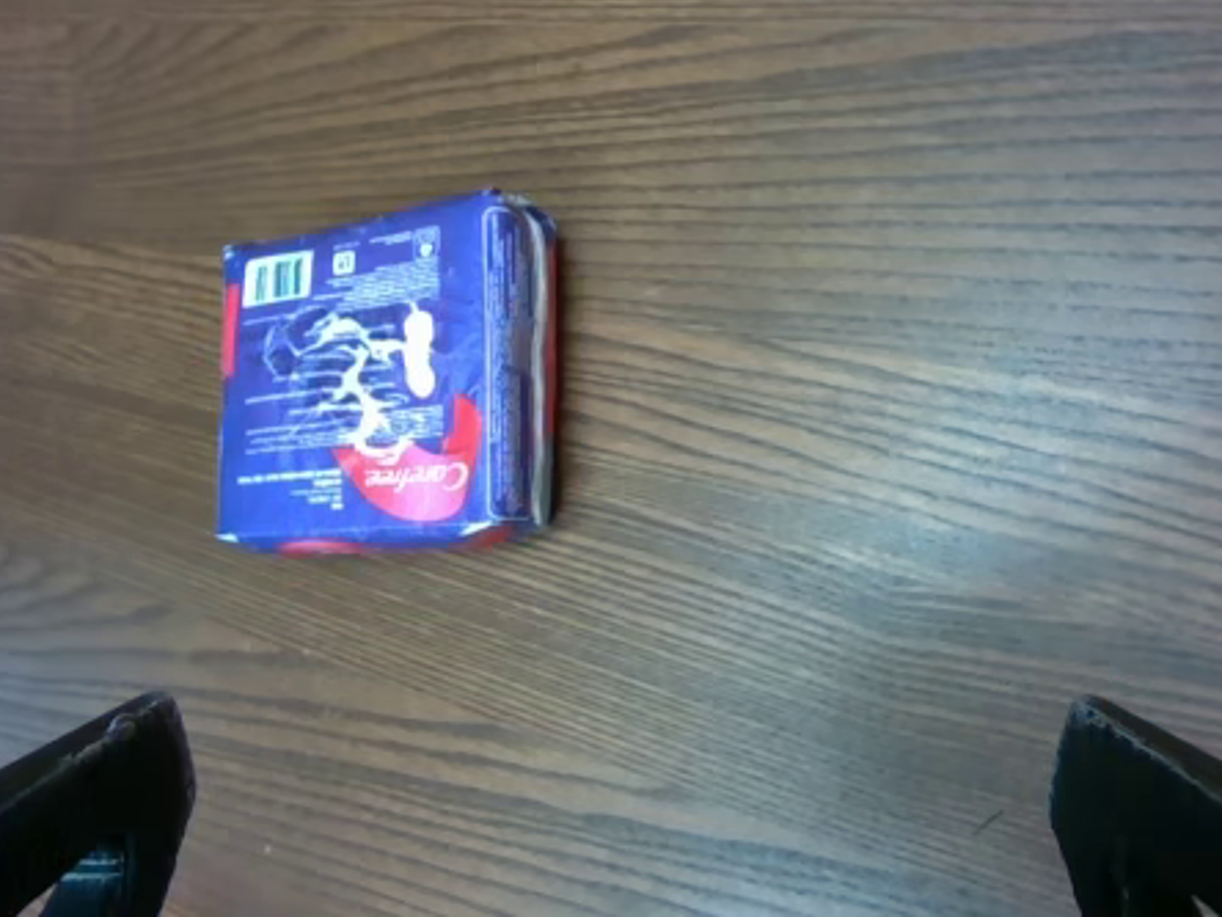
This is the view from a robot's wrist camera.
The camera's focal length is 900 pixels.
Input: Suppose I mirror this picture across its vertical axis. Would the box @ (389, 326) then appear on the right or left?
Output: right
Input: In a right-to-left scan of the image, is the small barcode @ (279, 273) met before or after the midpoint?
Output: after
